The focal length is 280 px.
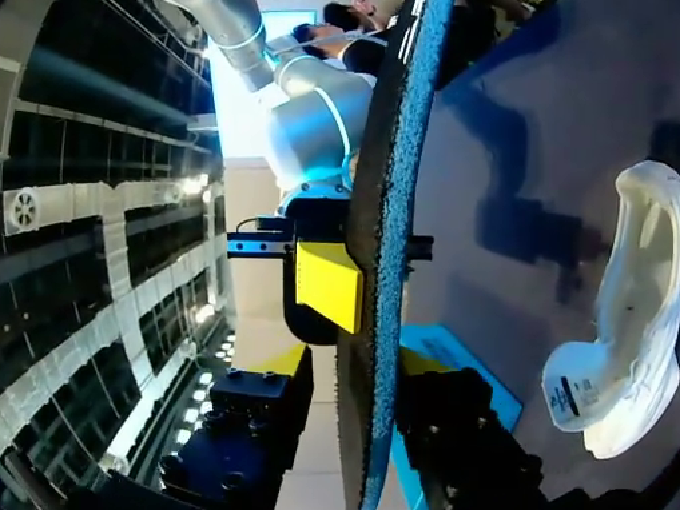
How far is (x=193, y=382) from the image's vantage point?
18.580 ft

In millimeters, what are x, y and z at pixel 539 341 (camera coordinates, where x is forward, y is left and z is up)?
(333, -295, -135)

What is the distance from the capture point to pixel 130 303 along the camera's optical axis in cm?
443.1

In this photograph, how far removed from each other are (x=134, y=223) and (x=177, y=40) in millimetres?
4379

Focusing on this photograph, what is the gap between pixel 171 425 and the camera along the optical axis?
4.316m

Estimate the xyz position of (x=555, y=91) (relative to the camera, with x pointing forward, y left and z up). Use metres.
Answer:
(0.269, -0.312, 0.234)

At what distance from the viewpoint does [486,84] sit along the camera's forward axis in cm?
44.6

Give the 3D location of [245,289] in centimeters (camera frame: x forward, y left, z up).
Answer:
(251.8, 88.1, -32.2)

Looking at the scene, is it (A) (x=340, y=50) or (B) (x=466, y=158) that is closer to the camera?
(B) (x=466, y=158)

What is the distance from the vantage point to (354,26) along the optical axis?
46.31 inches

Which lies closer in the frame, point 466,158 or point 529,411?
point 529,411

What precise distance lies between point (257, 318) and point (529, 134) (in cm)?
268.9

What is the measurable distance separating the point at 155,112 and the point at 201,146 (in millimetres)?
1969

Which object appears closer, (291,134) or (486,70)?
(291,134)

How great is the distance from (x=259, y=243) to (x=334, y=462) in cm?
215.0

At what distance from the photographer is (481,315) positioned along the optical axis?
509 millimetres

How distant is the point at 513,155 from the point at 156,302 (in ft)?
21.931

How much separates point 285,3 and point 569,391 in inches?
81.82

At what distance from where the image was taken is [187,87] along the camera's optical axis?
5275mm

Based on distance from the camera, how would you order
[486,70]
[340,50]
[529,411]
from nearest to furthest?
[529,411] → [486,70] → [340,50]

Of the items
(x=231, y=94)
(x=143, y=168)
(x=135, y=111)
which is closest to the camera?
(x=231, y=94)

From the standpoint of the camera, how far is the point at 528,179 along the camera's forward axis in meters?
0.368

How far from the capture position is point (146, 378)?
449.2 centimetres
